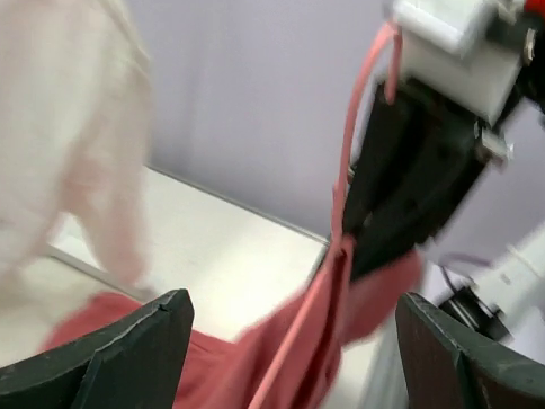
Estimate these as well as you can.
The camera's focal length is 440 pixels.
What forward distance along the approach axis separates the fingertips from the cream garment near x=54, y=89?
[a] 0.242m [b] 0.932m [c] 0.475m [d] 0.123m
[a] 0.242m
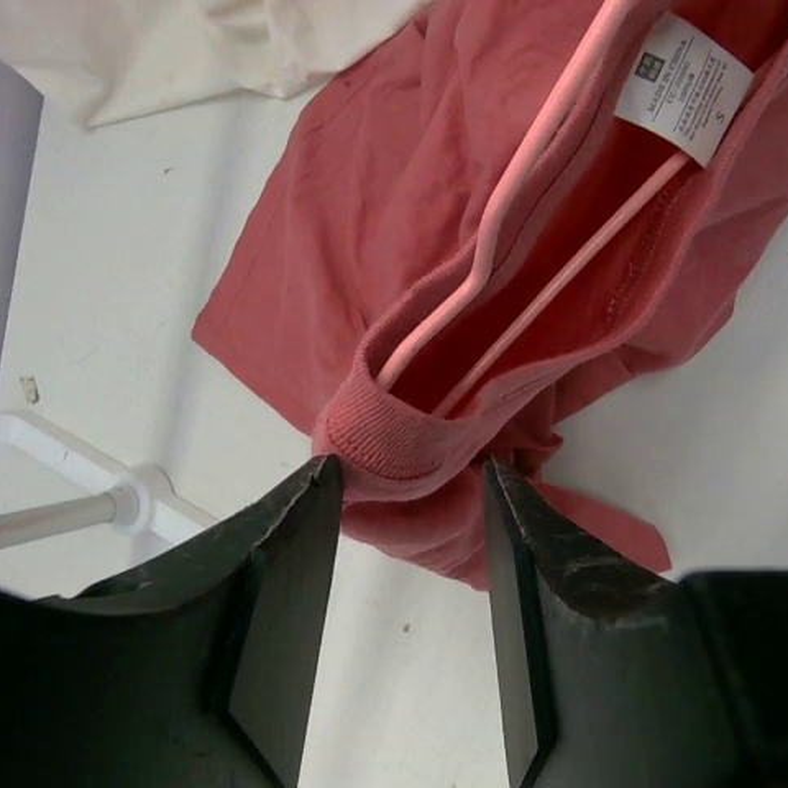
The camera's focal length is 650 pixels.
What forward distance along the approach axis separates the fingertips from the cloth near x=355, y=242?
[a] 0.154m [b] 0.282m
[b] 0.282m
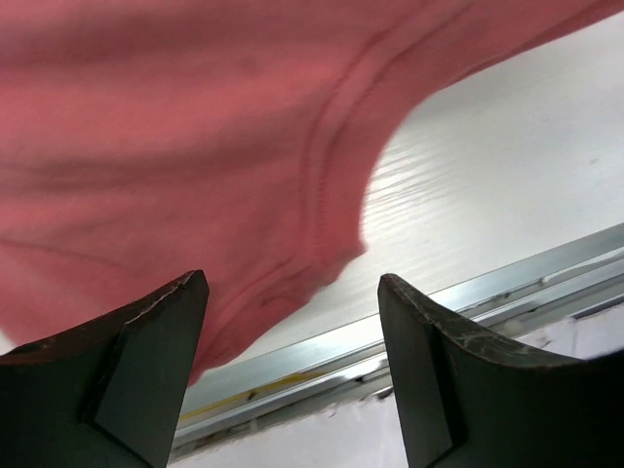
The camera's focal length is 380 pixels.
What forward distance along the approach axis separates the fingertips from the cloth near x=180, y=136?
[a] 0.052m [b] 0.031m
[a] 0.052m
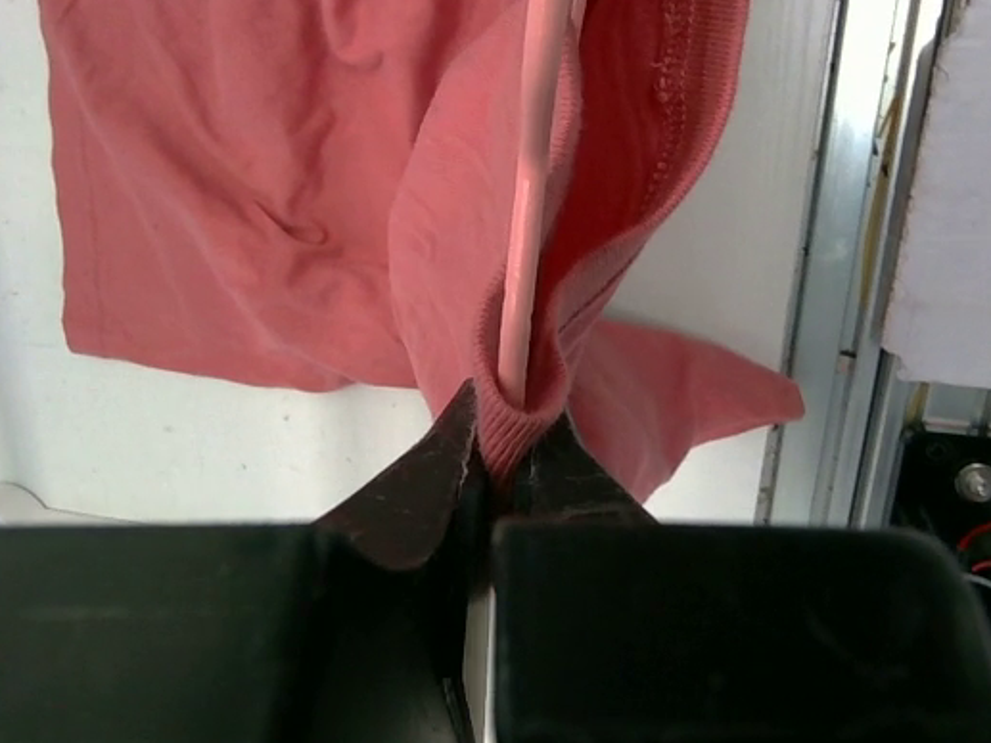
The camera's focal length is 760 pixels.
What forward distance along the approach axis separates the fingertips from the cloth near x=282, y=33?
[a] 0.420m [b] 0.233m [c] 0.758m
[b] 0.233m
